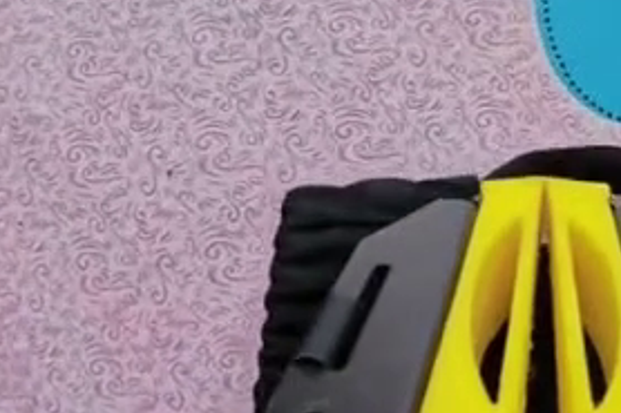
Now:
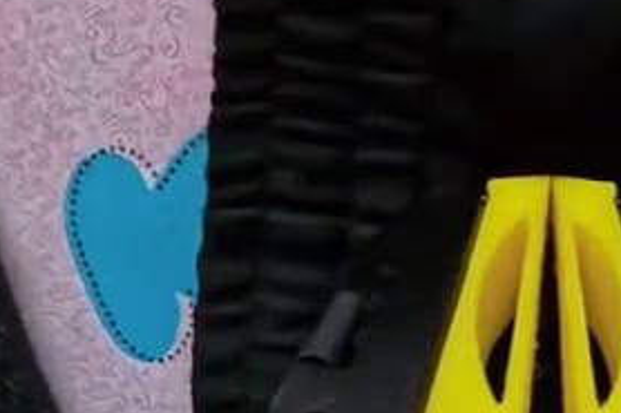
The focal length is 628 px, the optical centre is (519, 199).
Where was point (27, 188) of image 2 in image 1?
out of view
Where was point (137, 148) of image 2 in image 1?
out of view
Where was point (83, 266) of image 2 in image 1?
out of view
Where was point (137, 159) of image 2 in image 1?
out of view
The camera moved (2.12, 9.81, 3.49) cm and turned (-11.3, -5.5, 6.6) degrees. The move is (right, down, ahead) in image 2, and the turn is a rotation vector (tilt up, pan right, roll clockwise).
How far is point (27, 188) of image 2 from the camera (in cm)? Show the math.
Same point in image 1: out of view, so can't triangulate
Depth ≈ 19.4 cm
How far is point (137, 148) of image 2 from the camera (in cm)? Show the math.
Same point in image 1: out of view, so can't triangulate
Depth ≈ 19.9 cm
